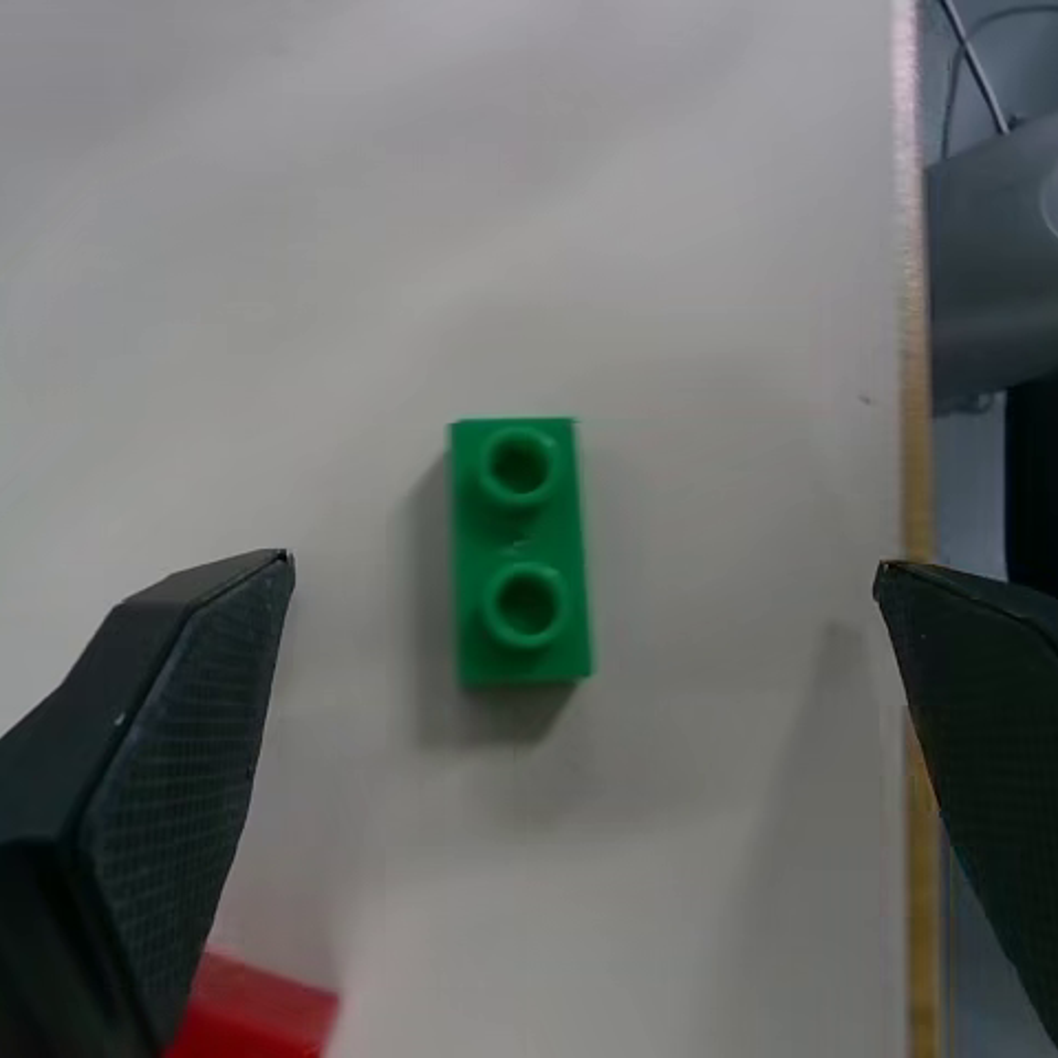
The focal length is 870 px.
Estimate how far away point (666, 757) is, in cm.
10.6
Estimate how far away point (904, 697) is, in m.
0.106
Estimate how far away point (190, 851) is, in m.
0.071
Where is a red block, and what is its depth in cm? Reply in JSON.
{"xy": [250, 1012], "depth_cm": 9.0}
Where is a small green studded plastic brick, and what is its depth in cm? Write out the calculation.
Location: (514, 479)
Opposite edges: (514, 420), (525, 682)
Apparent span = √((525 - 514)² + (682 - 420)²) = 262 px
True span ≈ 3.2 cm
Distance = focal length × true span / apparent span = 870 × 3.2 / 262 = 10.6 cm
